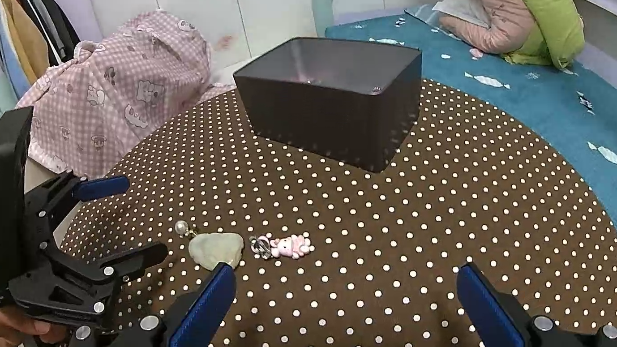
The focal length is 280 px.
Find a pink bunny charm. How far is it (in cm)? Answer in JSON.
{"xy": [295, 247], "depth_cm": 17.0}
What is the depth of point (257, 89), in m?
0.213
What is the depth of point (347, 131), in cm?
19.6
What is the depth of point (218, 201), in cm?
21.1
